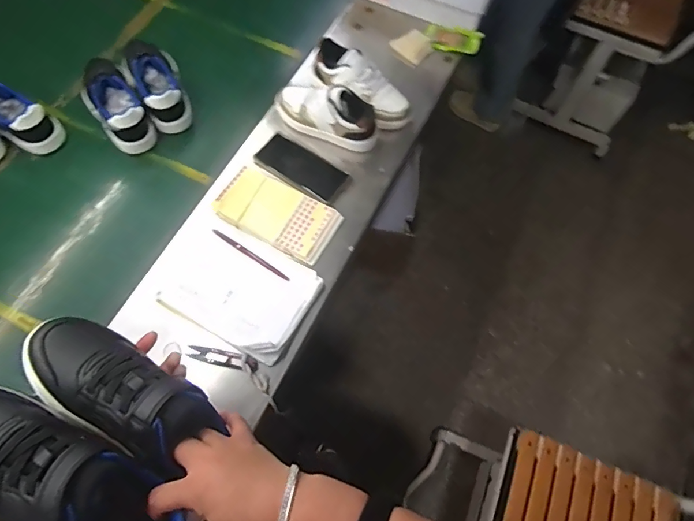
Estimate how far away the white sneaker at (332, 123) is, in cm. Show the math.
Edges: (275, 98), (377, 136)
Actual span across the line of sight ≈ 19.0 cm
Apparent span = √((377 - 275)² + (136 - 98)²) = 109 px
Focal length ≈ 460 px
Distance from the camera = focal length · actual span / apparent span = 460 · 19.0 / 109 = 80.2 cm
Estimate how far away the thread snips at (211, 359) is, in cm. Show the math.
Edges: (183, 351), (258, 365)
Actual span across the line of sight ≈ 10.9 cm
Apparent span = √((258 - 183)² + (365 - 351)²) = 76 px
Distance from the camera = focal length · actual span / apparent span = 460 · 10.9 / 76 = 66.0 cm
